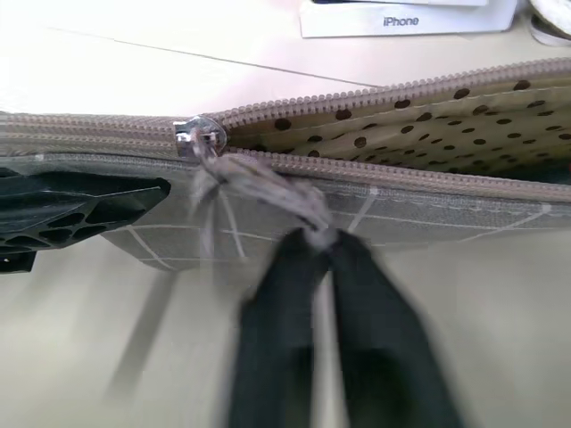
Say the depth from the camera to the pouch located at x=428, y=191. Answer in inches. 3.5
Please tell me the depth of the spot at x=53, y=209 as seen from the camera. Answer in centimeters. 9.3
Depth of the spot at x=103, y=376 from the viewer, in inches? 6.3
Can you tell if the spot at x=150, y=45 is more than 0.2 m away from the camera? yes
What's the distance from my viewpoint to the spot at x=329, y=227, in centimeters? 8.3
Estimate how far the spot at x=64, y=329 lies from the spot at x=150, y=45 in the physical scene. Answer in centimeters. 28.5
